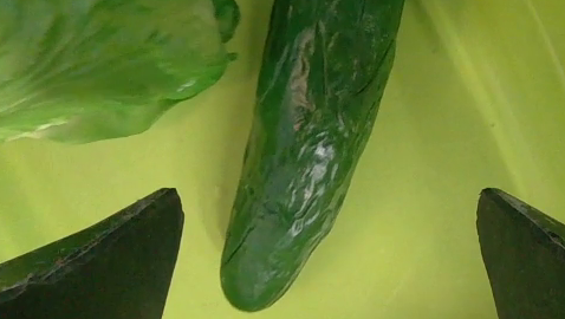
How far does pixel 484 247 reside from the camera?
0.14 metres

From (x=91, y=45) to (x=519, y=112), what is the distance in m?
0.14

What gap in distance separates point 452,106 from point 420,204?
0.04 meters

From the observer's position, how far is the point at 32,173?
0.764 feet

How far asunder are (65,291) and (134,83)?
85 mm

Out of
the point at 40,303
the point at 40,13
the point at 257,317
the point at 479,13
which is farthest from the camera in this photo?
the point at 257,317

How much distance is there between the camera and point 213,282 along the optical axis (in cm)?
22.6

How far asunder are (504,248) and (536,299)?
2.1 cm

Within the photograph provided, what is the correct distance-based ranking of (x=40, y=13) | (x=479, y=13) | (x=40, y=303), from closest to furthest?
(x=40, y=303) < (x=40, y=13) < (x=479, y=13)

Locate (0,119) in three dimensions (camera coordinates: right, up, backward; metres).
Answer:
(-0.087, 0.012, -0.166)

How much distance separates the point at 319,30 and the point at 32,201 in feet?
0.52

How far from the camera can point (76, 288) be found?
0.09 metres

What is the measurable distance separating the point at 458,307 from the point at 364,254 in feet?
0.14

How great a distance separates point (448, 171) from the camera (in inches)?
7.38

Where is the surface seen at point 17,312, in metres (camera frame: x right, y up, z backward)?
(-0.038, -0.022, -0.077)

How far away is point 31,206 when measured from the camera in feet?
0.78

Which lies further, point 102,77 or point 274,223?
point 274,223

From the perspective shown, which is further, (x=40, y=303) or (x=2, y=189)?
(x=2, y=189)

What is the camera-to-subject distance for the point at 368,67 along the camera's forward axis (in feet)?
0.51

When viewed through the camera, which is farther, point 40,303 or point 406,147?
point 406,147

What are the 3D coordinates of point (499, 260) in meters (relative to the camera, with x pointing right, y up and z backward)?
(0.057, -0.026, -0.128)

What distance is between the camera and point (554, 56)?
0.13 m

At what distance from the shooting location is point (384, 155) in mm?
193
